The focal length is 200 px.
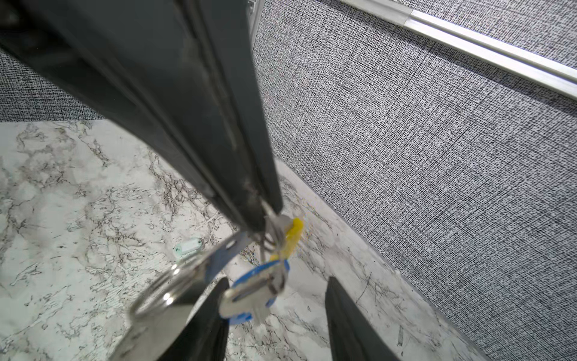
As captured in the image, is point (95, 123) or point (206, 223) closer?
point (206, 223)

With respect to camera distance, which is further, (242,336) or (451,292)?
(451,292)

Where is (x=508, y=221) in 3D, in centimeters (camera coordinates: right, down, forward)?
(47.6, 9.5, 41.9)

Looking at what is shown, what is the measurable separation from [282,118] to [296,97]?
0.09m

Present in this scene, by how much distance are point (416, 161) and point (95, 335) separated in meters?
0.67

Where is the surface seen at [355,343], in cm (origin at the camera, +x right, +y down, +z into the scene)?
(2.3, 4.8, 6.1)

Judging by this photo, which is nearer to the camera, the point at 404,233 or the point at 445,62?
the point at 445,62

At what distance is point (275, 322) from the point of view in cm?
34.5

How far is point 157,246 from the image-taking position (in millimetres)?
364

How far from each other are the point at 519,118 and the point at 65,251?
81.0 centimetres

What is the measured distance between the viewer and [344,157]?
62.6 cm

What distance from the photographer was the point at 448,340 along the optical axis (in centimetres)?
44.6

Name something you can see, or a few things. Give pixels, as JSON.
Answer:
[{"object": "yellow sleeve", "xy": [291, 239]}, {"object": "blue-headed key", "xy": [252, 293]}, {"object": "keyring", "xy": [265, 246]}, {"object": "shiny ring", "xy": [162, 287]}]

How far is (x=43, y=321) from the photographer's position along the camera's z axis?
24.9 cm

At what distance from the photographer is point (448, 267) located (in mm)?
501

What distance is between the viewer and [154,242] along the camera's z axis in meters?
0.37

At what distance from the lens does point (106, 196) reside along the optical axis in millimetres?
395

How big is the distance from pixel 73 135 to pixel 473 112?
0.89 metres
